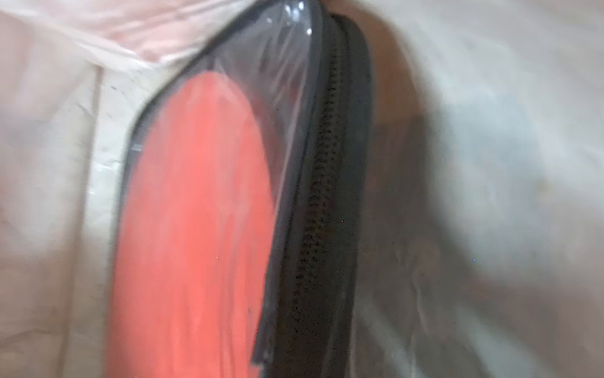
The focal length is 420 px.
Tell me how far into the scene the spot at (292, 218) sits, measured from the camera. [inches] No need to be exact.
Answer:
4
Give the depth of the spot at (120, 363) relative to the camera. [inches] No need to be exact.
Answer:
7
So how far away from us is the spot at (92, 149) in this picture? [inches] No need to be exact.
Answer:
8
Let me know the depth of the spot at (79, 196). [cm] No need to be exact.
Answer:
21
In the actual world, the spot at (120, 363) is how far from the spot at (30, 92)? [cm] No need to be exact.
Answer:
12
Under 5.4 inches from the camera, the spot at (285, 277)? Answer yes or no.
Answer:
Yes.
